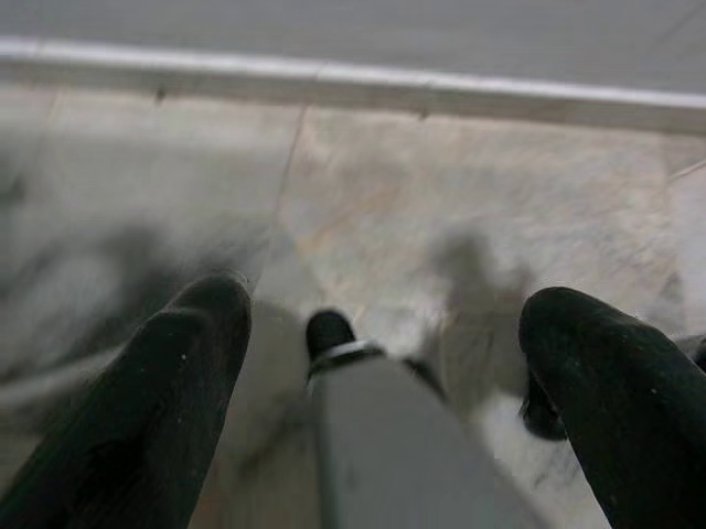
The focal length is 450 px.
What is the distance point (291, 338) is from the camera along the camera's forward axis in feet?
2.07

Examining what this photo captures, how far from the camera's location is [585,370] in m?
0.08

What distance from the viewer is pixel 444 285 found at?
65.0cm

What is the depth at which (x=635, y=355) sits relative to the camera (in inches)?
2.72

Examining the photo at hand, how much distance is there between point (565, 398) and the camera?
0.09 meters

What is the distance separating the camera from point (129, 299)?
0.62m

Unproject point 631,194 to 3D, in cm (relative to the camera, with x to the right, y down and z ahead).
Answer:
(41.8, -10.6, 68.2)

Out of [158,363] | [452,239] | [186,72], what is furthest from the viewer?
[452,239]

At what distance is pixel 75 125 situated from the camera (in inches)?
25.05

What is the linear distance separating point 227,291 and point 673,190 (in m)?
0.79

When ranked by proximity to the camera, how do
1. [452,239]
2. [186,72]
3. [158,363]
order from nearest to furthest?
[158,363] → [186,72] → [452,239]

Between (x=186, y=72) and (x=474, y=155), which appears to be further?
(x=474, y=155)

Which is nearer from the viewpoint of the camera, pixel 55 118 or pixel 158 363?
pixel 158 363

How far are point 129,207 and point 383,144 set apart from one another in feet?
1.23

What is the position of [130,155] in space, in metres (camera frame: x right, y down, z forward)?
(-0.325, -0.154, 0.639)

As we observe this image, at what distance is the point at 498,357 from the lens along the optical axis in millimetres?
647

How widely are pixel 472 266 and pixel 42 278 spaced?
608 millimetres

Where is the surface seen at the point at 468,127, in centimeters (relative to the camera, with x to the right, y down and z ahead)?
(16.4, -20.3, 66.7)

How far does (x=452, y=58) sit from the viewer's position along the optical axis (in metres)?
0.55

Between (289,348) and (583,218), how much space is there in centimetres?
47.5

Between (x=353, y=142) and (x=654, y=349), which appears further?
(x=353, y=142)

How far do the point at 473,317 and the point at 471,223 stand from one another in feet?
0.45
